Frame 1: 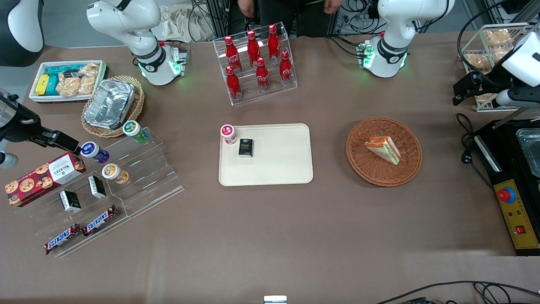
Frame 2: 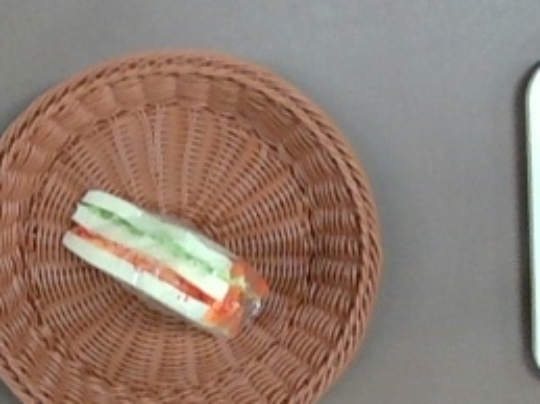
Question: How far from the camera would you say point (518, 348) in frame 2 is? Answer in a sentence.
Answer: The distance from the camera to point (518, 348) in frame 2 is 69.0 centimeters.

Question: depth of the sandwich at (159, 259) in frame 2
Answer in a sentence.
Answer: From the lens, the sandwich at (159, 259) in frame 2 is about 51.5 centimeters away.

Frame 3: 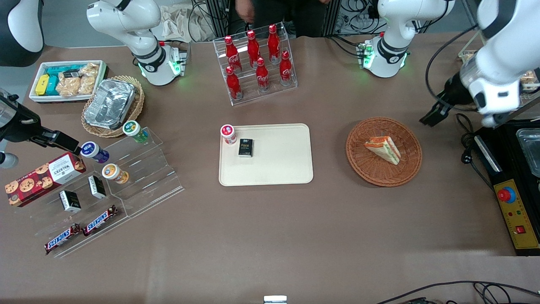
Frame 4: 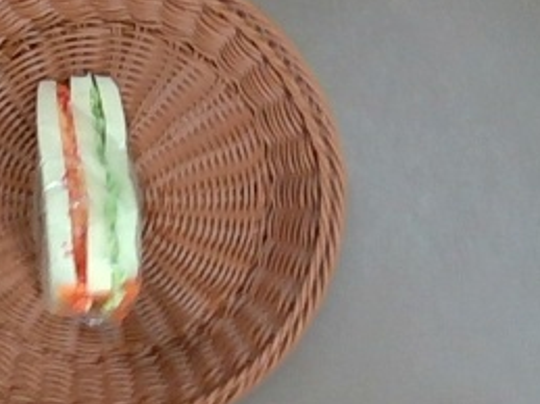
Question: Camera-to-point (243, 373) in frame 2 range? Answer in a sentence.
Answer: Point (243, 373) in frame 2 has a depth from the camera of 62.1 centimeters.

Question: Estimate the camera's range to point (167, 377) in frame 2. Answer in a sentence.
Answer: The distance between the camera and point (167, 377) in frame 2 comes out to 61.5 centimeters.

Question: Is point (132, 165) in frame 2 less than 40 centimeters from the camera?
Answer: No.

